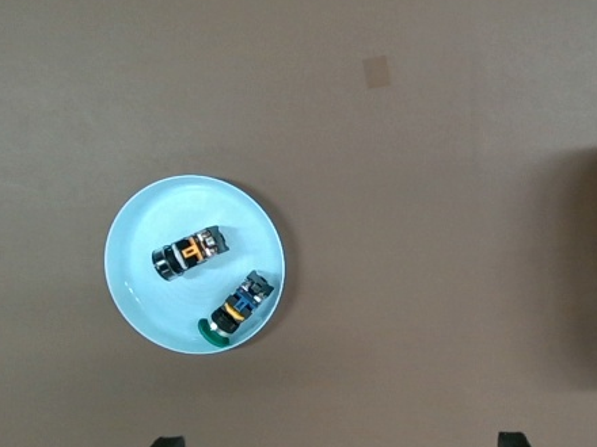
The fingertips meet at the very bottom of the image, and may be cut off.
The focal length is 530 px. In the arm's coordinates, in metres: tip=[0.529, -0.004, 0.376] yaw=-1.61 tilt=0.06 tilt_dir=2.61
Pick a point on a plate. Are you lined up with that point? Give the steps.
Plate: pixel (177, 206)
Where the gripper would land: (379, 253)
Error right in the picture: about -0.209 m
Error up in the picture: about 0.053 m
Picture right, in the arm's axes = (cos(yaw), sin(yaw)) = (cos(-1.61), sin(-1.61)) = (-0.039, -0.999)
Picture up, in the arm's axes = (-sin(yaw), cos(yaw)) = (0.999, -0.039)
Move = error right * picture right + error up * picture up = -0.209 * (-0.039, -0.999) + 0.053 * (0.999, -0.039) = (0.061, 0.207) m
Target = tip + move = (0.529, -0.004) + (0.061, 0.207) = (0.590, 0.203) m
Distance to move = sqrt(0.061^2 + 0.207^2) = 0.216 m
Lined up (within 0.02 m)? 0.216 >= 0.02, so no
